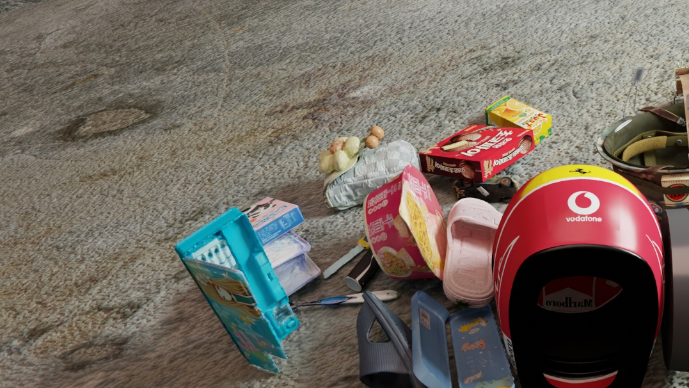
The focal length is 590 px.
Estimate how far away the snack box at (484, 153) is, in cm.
102.0
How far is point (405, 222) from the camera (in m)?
0.828
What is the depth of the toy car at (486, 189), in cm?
98.7
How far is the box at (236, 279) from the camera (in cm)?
75.6
